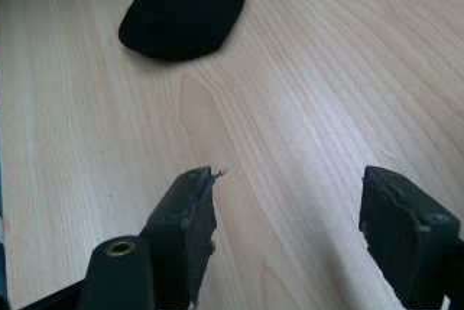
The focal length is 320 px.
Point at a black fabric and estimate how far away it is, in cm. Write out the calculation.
Pixel: (174, 31)
Edge pixels: (119, 30), (230, 30)
Size in the image = 230 - 119 = 111 px
Physical size ~ 7.3 cm
Distance = focal length * physical size / size in the image = 320 * 7.3 / 111 = 21.0 cm
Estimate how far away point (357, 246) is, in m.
0.146
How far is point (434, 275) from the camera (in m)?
0.073
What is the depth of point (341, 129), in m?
0.170
